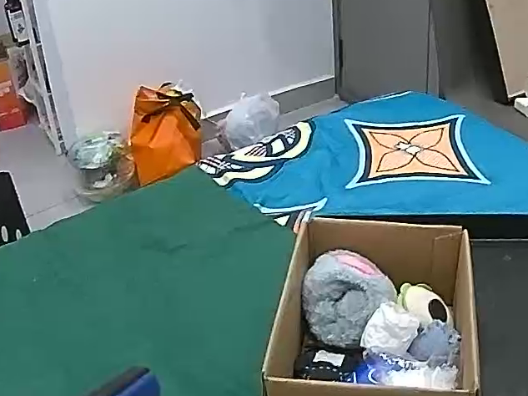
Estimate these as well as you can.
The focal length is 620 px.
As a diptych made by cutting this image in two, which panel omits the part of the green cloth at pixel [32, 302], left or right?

right

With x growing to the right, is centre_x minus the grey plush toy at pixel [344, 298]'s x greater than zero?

no

